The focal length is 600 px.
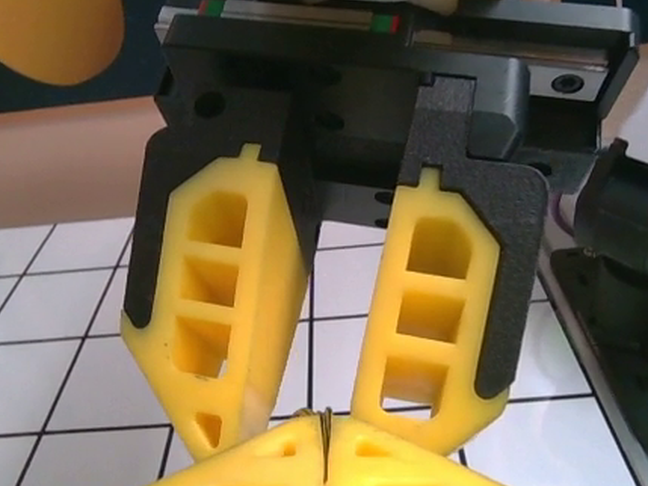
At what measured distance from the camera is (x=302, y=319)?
510 millimetres

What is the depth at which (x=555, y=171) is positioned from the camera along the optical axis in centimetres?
13.5

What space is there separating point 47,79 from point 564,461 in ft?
2.095

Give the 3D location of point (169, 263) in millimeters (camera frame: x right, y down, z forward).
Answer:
(-29, 4, 111)

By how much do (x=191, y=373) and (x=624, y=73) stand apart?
10.2cm

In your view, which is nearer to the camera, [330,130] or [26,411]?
[330,130]

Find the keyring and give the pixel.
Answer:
(324, 427)

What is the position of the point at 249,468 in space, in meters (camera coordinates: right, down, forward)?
(-0.009, 0.029, 0.076)

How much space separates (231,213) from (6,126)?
70.1 centimetres

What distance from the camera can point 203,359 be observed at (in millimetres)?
121

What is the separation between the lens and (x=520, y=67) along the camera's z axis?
0.360 feet

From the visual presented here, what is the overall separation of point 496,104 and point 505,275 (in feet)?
0.100

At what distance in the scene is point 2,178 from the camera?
2.433ft

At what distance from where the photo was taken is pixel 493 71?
0.109m

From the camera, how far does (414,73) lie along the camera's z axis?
0.365 feet

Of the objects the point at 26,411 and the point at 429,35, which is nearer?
the point at 429,35

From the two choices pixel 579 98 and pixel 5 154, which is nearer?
pixel 579 98

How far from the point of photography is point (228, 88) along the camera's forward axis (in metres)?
0.117
